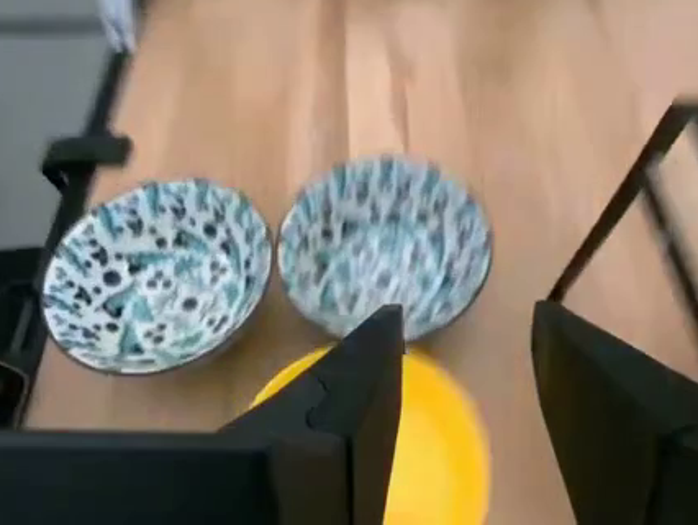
From the end effector fingertips to the bright yellow mini bowl at x=439, y=470 it is 17.3 cm.
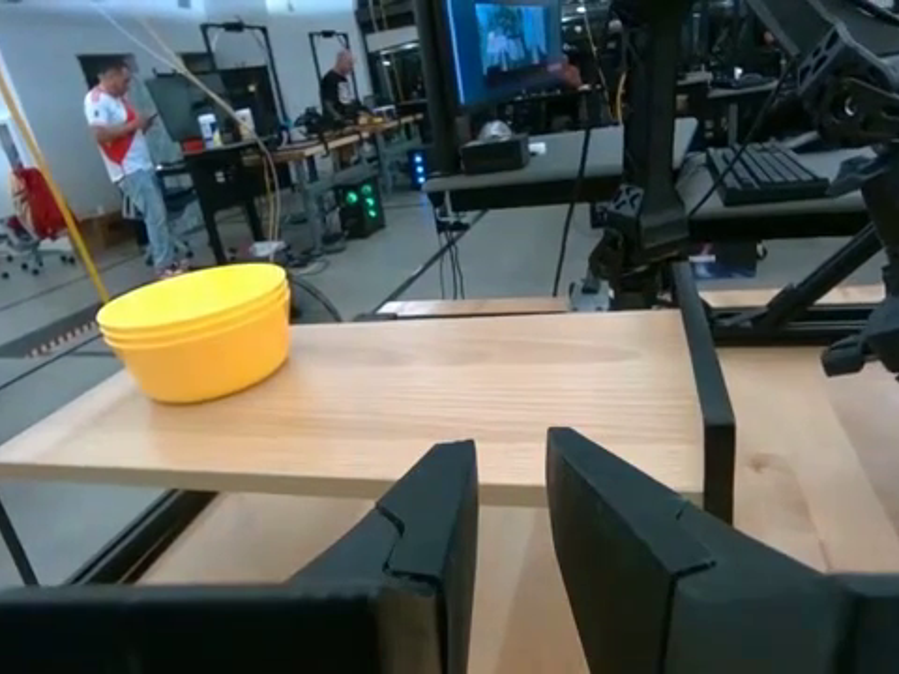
From the end effector fingertips to the yellow mini bowl at x=214, y=324 it is 29.1 cm.
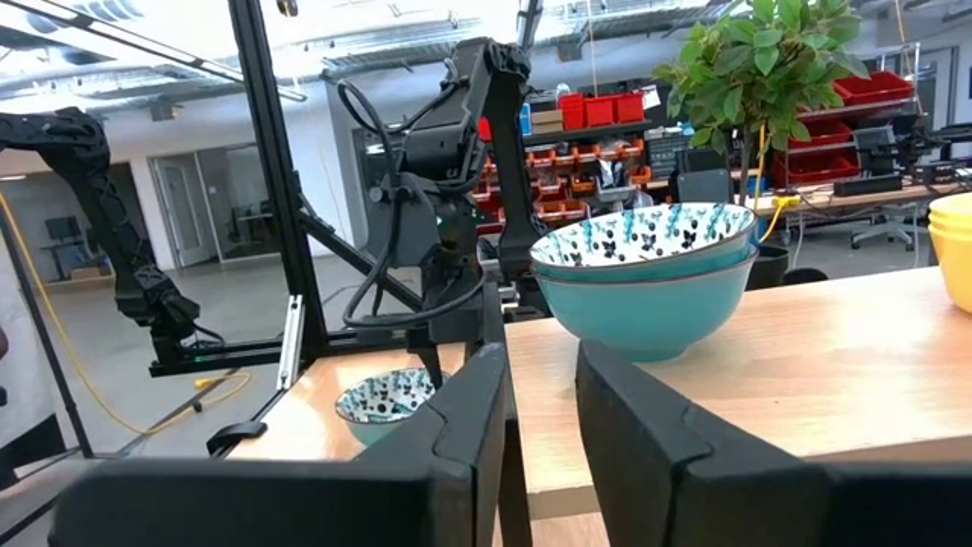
From the end effector fingertips to the yellow bowl at x=953, y=245 it is 29.1 cm.
